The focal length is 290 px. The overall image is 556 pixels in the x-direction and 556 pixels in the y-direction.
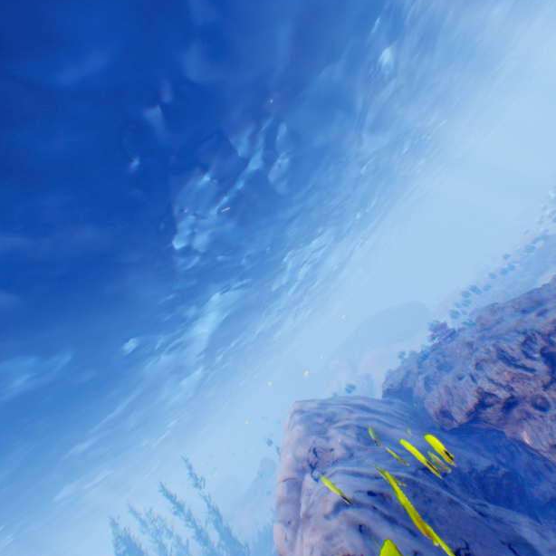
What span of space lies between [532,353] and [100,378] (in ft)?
51.6

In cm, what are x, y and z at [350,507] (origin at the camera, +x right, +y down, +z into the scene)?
(107, 338, 426)

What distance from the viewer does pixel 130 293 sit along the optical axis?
1100 cm

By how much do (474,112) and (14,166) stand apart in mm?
41954

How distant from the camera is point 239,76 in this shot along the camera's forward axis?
824cm

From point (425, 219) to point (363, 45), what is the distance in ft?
232

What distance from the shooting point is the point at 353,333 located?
42.3 m

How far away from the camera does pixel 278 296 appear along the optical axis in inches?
1001

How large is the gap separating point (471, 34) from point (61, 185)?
24.2 meters

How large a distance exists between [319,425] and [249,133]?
9622 mm

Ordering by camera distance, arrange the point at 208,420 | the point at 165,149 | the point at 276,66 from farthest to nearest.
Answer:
the point at 208,420 > the point at 276,66 > the point at 165,149

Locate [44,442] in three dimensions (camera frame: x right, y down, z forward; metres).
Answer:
(-11.07, 7.80, 13.53)

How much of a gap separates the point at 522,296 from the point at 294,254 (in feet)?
49.1

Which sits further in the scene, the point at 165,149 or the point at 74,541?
the point at 74,541

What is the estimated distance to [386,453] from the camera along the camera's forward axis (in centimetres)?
601

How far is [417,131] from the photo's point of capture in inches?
903

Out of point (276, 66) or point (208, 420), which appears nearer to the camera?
point (276, 66)

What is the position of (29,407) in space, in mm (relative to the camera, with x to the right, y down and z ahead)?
(-9640, 5005, 11049)

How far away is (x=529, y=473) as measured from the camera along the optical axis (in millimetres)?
6777

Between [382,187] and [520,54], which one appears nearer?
[382,187]

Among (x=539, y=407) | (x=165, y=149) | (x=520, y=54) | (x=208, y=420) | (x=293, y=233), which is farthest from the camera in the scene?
(x=208, y=420)

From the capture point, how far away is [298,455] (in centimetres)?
745

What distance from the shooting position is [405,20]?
480 inches
